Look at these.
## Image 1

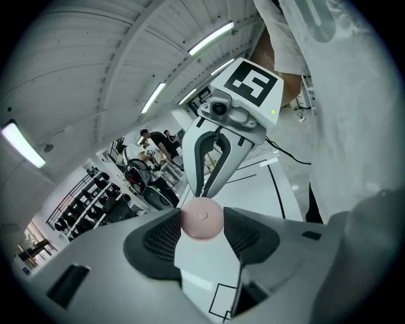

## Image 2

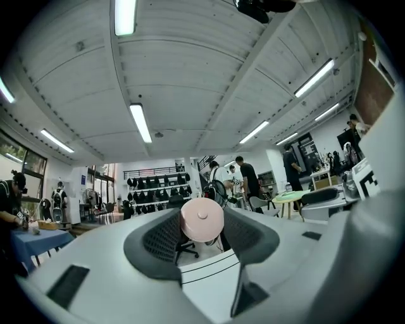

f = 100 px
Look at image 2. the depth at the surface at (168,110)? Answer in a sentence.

The depth of the surface at (168,110) is 1.89 m.

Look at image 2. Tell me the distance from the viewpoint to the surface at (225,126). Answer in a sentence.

Judging by eye, the surface at (225,126) is 2.86 m from the camera.

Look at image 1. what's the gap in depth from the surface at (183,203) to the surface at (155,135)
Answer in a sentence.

The distance from the camera to the surface at (155,135) exceeds that to the surface at (183,203) by 1.48 m.

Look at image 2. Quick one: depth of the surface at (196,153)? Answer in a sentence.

The surface at (196,153) is at a depth of 4.15 m.

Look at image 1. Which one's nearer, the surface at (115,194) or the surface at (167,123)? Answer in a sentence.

Comparing how far the surface at (115,194) and the surface at (167,123) are from the camera, the nearer is the surface at (115,194).

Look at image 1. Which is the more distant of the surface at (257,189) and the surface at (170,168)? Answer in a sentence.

Measured from the camera, the farther of the surface at (257,189) and the surface at (170,168) is the surface at (170,168).

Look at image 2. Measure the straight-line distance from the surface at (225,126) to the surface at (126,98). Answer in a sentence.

The estimated distance from the surface at (126,98) to the surface at (225,126) is 2.63 m.

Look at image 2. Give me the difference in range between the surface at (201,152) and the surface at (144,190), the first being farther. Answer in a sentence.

Relative to the camera, the surface at (201,152) is deeper than the surface at (144,190) by 1.66 m.

